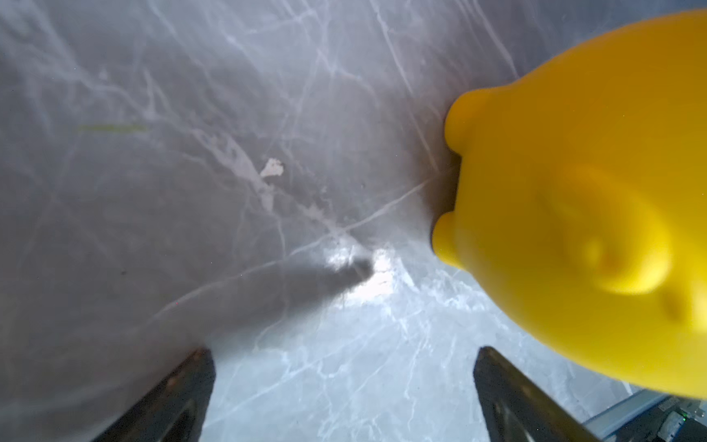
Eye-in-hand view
**Question:** Let me know the depth of the spot at pixel (250, 230).
**Answer:** That's 0.092 m.

**Question:** Let me know the depth of the spot at pixel (336, 355).
**Answer:** That's 0.121 m.

**Question:** Let me know the depth of the spot at pixel (330, 234).
**Answer:** That's 0.106 m.

**Question:** Let me know the depth of the spot at pixel (183, 411).
**Answer:** That's 0.078 m.

**Question:** Let me know the depth of the spot at pixel (108, 67).
**Answer:** That's 0.067 m.

